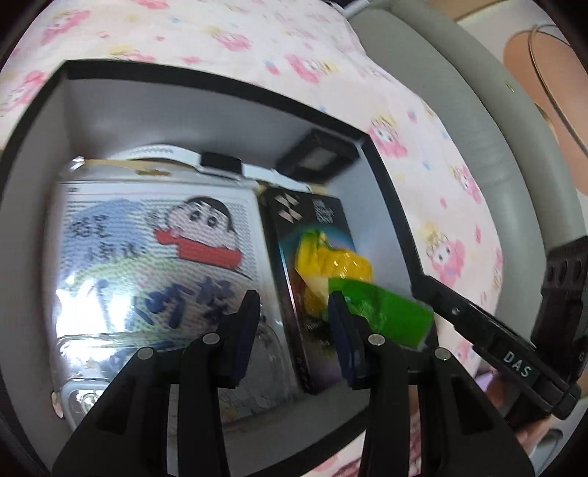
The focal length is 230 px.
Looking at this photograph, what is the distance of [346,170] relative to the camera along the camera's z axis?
0.255 meters

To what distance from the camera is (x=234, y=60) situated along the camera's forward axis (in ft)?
0.818

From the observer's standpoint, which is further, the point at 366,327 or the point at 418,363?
the point at 366,327

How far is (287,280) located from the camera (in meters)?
0.177

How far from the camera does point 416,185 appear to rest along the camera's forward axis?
313mm

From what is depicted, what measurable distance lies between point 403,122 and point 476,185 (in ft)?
0.696

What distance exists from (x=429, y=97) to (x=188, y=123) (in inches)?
28.23

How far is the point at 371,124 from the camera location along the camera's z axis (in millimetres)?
327

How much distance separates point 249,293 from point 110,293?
0.285 ft

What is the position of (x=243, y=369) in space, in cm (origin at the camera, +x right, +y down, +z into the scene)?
(-1.9, 5.0, 7.5)

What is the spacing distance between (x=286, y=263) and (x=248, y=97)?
13.5 cm

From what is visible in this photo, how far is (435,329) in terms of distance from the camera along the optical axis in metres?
0.171

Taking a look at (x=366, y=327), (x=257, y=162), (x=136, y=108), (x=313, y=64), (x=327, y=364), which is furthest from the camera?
(x=313, y=64)

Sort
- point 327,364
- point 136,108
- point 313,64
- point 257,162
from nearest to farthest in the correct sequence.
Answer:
point 136,108, point 327,364, point 257,162, point 313,64

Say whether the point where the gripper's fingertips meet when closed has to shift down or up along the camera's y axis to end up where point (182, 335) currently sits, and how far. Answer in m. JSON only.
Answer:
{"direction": "down", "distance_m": 0.024}

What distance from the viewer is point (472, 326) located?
0.091 m

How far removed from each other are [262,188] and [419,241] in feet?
0.742

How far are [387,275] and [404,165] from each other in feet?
0.691

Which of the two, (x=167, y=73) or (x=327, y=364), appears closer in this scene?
(x=167, y=73)

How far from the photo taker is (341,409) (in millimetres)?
116

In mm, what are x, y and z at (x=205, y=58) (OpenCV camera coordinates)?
(-123, -256, 225)

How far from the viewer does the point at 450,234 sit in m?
0.290

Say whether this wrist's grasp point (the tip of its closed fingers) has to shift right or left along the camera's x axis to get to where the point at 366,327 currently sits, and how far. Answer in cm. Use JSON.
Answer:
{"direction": "right", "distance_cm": 3.1}

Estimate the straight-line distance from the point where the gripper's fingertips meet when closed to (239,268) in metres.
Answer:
0.047

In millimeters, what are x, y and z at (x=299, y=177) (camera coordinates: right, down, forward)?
(7, -69, 247)

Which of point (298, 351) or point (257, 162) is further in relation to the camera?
point (257, 162)

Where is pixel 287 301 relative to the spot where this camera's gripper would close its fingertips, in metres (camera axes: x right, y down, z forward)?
(-0.004, 0.014, 0.039)
